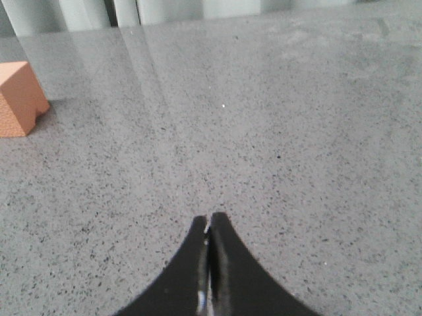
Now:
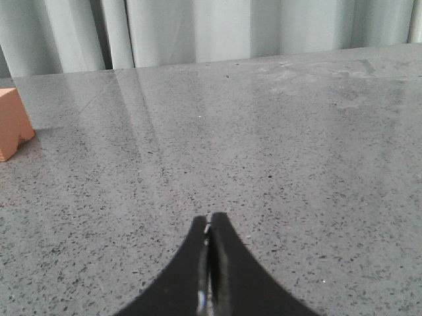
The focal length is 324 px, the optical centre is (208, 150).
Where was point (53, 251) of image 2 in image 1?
[83, 230]
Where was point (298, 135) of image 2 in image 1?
[307, 110]
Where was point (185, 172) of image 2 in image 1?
[198, 151]
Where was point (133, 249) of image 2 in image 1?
[154, 229]
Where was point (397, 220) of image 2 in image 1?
[396, 204]
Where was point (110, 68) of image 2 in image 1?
[115, 24]
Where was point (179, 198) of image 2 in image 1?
[193, 178]
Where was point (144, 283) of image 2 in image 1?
[166, 262]
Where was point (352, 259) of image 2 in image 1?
[352, 243]
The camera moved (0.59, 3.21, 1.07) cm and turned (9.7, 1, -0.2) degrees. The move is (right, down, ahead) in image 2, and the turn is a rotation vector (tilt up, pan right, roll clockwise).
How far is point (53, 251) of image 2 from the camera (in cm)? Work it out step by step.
In image 1: (83, 230)
Lens distortion: small
Corrected for the turn = (83, 230) rotated by (-9.7, -1, 0.2) degrees = (68, 292)
Disparity in y = 292 - 251 = 41 px
Pixels from centre = 292 - 150 = 142 px
Depth = (focal length * move down - pixels from centre * move ahead) / disparity = (324 * 3.21 - 142 * 1.07) / 41 = (1040.04 - 151.94) / 41 = 888.1 / 41 = 21.7 cm
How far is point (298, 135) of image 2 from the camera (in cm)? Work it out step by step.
In image 1: (307, 110)
Lens distortion: small
Corrected for the turn = (307, 110) rotated by (-9.7, -1, 0.2) degrees = (300, 165)
Disparity in y = 165 - 135 = 30 px
Pixels from centre = 165 - 150 = 15 px
Depth = (focal length * move down - pixels from centre * move ahead) / disparity = (324 * 3.21 - 15 * 1.07) / 30 = (1040.04 - 16.05) / 30 = 1023.99 / 30 = 34.1 cm
